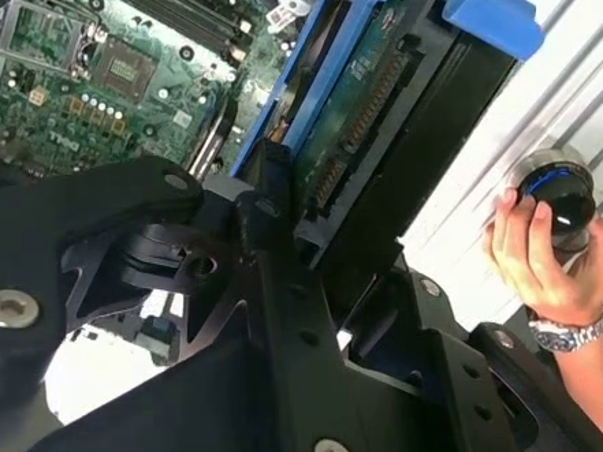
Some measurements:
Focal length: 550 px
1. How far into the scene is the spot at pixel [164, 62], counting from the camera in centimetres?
42.3 centimeters
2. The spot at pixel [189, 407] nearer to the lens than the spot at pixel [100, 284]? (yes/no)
yes
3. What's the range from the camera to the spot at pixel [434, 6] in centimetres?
10.4 centimeters
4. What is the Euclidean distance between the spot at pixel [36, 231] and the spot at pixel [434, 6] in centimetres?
8.1 centimeters
